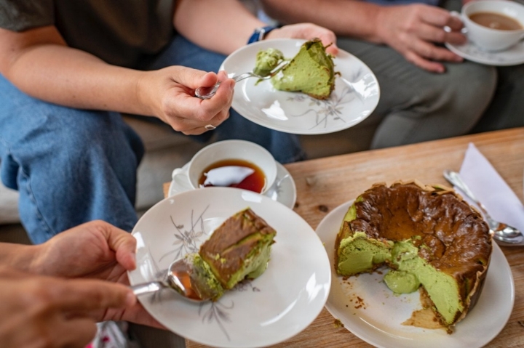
- how about the white plate located at column 302, row 105, is it farther than 50 cm from the camera
(Y/N)
- Y
- Which one's further back, the slice of matcha cheesecake located at column 239, row 248 or the point at column 78, row 104?
- the point at column 78, row 104
- Tell me the distance between the camera and the white coffee cup located at column 225, row 155. Measure in centimetres. No need to be exact.
- 78 cm
